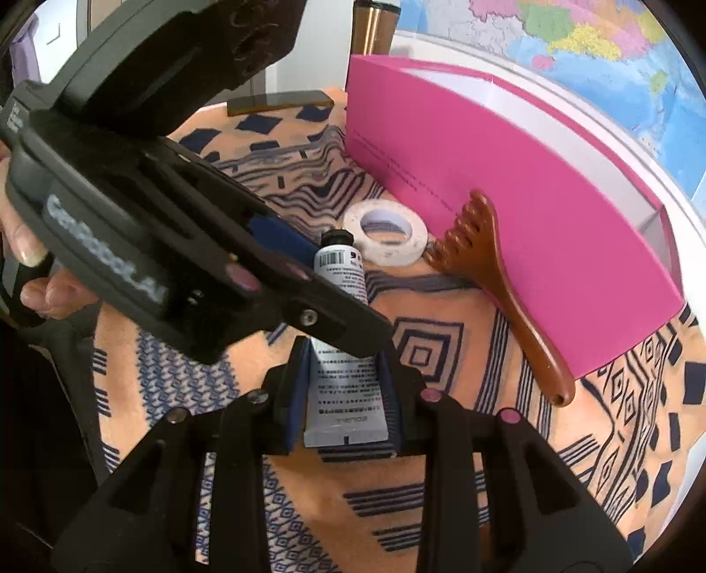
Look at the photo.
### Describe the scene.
A black gripper reaches over a table covered with an orange and dark blue patterned cloth, with a white tube between its jaws. Nearby are a roll of white tape, a brown hand-shaped scratcher and a pink box. A gold-brown tumbler and a colourful map are in the background.

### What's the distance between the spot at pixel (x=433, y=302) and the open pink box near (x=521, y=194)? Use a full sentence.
distance from the spot at pixel (x=433, y=302) to the open pink box near (x=521, y=194) is roughly 83 mm

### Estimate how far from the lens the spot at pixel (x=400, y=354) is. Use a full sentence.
The spot at pixel (x=400, y=354) appears at a camera distance of 137 mm.

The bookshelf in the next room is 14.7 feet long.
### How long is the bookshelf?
The bookshelf is 14.7 feet long.

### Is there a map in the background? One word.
Yes

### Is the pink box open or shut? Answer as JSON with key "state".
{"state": "open"}

